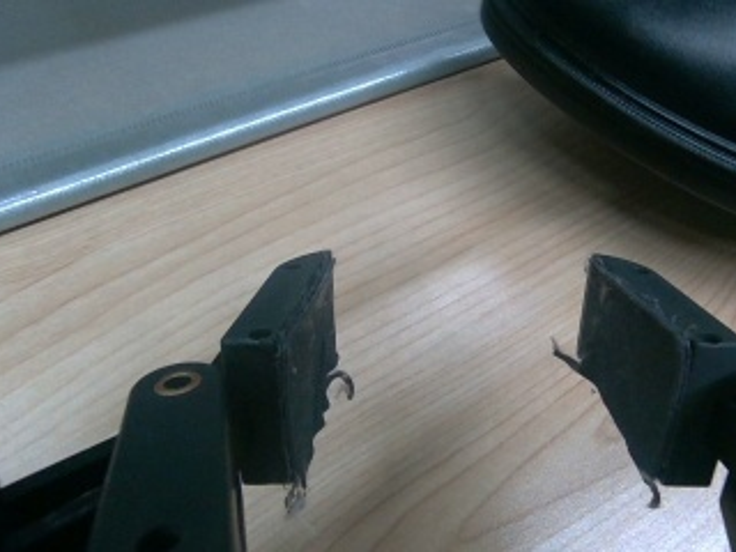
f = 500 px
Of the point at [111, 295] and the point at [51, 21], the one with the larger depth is the point at [51, 21].
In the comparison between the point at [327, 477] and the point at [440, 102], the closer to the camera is the point at [327, 477].
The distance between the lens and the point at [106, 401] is 150mm.
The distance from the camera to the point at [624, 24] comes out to 149mm.
